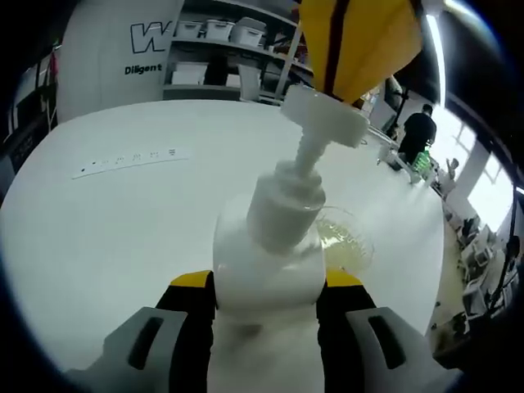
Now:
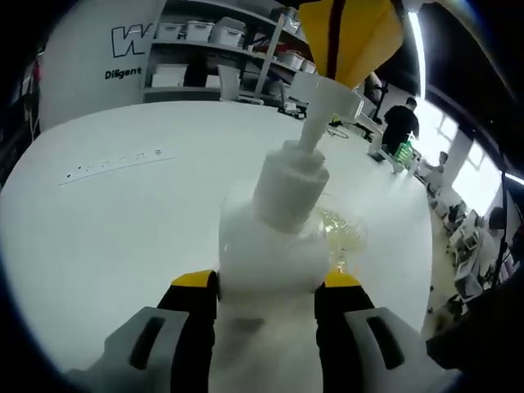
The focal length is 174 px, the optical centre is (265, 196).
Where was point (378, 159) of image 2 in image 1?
[396, 168]
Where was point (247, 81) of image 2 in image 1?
[268, 82]
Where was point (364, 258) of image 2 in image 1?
[369, 272]
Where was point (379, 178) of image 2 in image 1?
[394, 188]
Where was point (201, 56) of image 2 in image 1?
[221, 55]
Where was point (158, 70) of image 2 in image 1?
[178, 68]
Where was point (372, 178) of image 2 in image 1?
[387, 188]
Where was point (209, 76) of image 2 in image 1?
[229, 75]
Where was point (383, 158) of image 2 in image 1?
[401, 167]
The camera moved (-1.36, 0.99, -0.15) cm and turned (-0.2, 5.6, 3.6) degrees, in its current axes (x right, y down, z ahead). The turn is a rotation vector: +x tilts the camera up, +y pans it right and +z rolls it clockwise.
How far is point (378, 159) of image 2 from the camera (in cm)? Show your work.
Match in image 1: (396, 168)
Lens distortion: too large to triangulate
Depth by eye ≈ 85.8 cm
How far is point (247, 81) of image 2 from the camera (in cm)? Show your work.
Match in image 1: (268, 82)
Lens distortion: too large to triangulate
Depth by eye ≈ 249.1 cm
